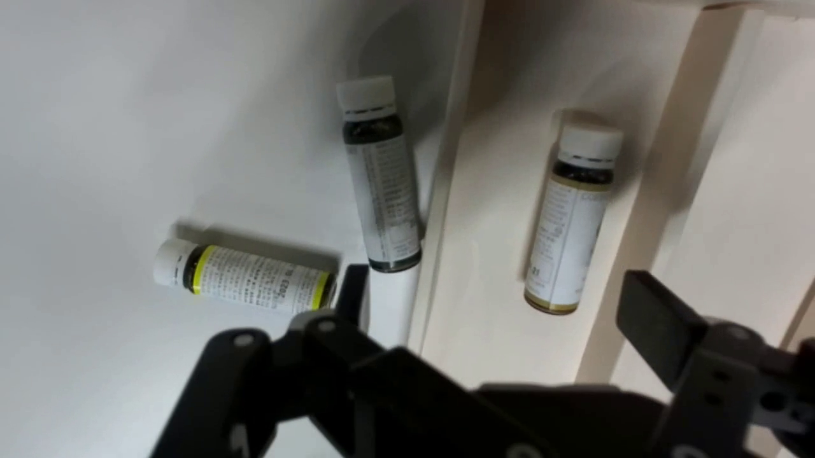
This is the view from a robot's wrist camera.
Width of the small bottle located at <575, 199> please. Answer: about 23 mm
